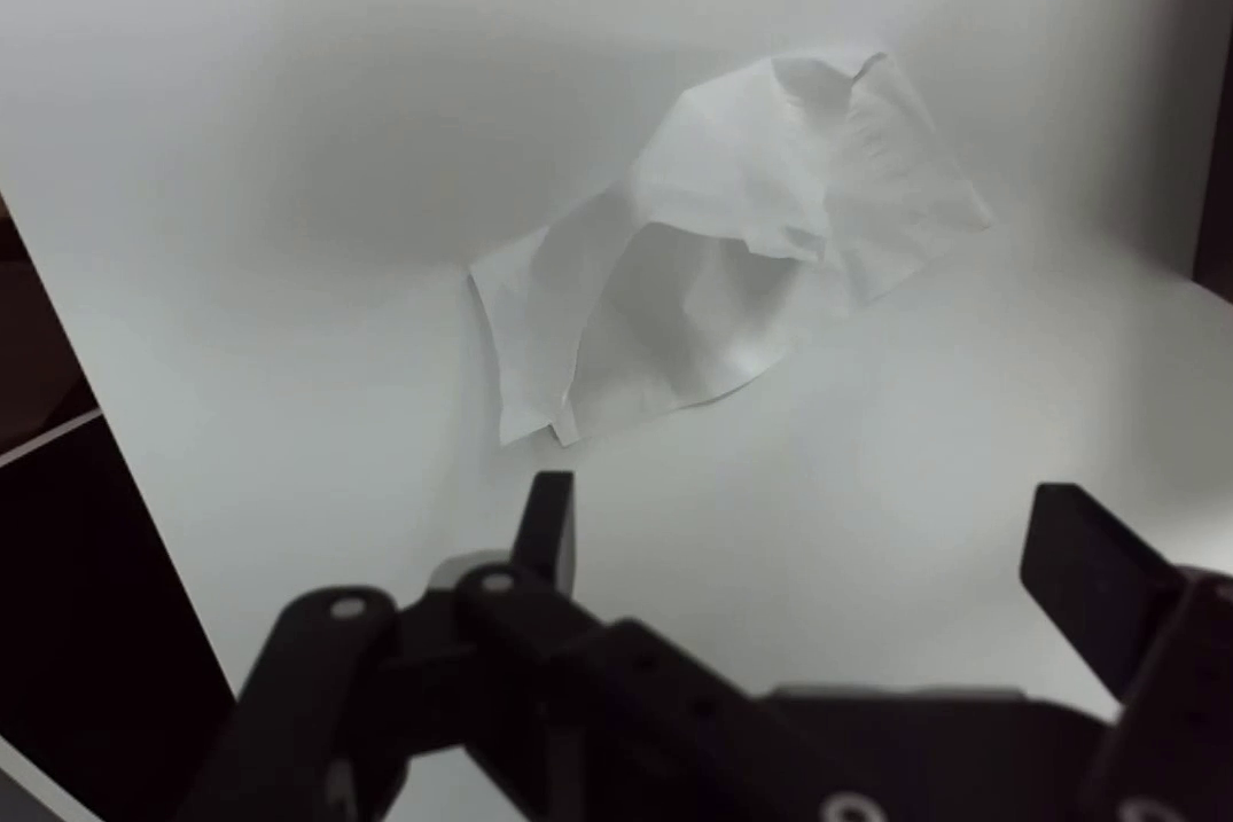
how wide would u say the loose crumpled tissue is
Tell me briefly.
I'd put it at 10.7 cm.

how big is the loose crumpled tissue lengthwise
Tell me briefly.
I'd guess 21.6 cm.

